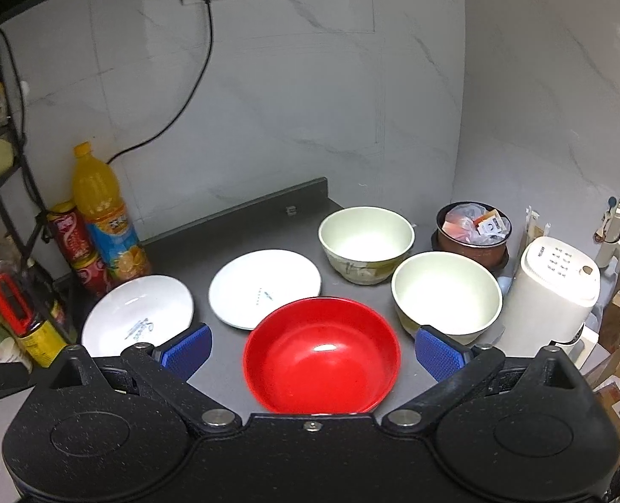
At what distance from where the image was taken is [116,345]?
412 mm

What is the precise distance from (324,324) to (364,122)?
52.4 cm

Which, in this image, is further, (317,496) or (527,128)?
(527,128)

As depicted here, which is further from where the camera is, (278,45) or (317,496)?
(278,45)

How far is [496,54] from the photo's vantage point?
65.3 centimetres

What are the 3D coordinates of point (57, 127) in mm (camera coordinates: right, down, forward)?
(-425, -210, 372)

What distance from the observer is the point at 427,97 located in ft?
2.487

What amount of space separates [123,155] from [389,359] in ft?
1.724

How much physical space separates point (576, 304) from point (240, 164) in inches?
27.55

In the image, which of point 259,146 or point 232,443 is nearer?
point 232,443

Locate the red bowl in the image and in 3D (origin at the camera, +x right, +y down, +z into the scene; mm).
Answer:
(322,354), at (15, 127, 372)

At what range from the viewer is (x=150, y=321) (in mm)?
452

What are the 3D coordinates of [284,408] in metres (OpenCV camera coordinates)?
(-0.027, 0.169, 0.308)

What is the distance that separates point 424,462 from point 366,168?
781mm

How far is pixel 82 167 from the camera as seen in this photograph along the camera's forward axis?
38.1 cm

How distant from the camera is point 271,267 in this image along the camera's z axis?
52.1cm

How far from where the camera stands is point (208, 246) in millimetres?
611

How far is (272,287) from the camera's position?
498 mm
